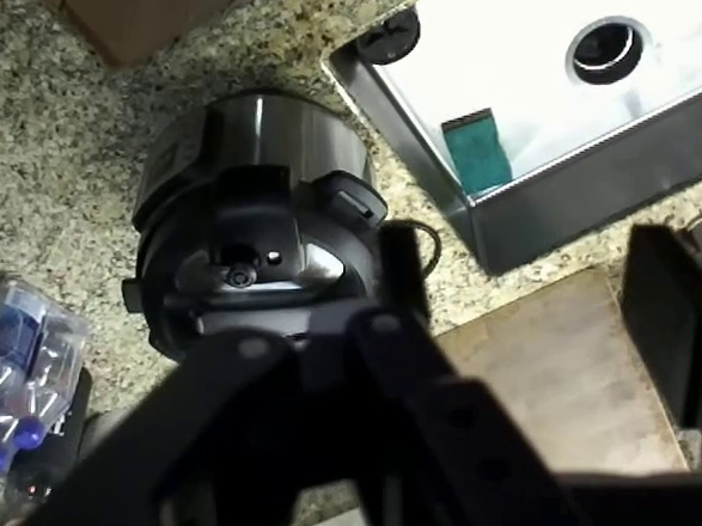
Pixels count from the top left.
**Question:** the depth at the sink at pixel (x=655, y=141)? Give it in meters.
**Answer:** around 1.122 meters

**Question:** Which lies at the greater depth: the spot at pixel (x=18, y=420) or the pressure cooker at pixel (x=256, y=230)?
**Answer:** the spot at pixel (x=18, y=420)

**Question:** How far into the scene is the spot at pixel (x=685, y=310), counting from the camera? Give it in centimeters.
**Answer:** around 13.9 centimeters

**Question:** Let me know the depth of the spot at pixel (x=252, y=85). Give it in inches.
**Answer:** around 35.6 inches

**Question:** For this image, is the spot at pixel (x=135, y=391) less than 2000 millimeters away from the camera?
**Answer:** yes

